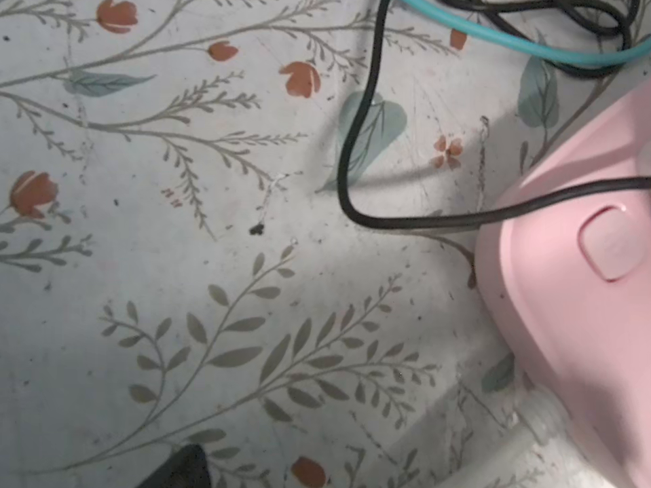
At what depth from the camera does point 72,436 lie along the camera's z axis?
5.43 inches

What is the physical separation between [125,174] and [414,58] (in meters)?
0.090

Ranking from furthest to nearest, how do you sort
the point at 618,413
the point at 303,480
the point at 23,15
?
the point at 23,15 > the point at 303,480 > the point at 618,413

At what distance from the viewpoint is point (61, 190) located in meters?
0.145

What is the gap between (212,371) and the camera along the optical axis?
0.137 metres

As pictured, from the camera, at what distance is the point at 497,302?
0.113 metres

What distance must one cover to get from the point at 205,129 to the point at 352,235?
52 mm

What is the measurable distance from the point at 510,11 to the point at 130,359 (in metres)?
0.147

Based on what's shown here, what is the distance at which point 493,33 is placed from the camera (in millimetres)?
131

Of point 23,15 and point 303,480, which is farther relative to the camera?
point 23,15

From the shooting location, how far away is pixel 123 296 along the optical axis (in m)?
0.141

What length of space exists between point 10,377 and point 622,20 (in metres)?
0.203

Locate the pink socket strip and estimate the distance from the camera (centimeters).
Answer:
[627, 309], 9.9 centimeters

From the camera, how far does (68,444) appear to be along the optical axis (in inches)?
5.42

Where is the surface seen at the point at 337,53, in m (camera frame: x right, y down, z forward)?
(0.005, -0.056, 0.144)

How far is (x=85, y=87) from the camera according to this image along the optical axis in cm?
14.8

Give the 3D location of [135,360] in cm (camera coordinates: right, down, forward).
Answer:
(-4.7, 2.8, 13.9)

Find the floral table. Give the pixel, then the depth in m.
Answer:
[64, 296], 0.142 m

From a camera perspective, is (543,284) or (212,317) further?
(212,317)
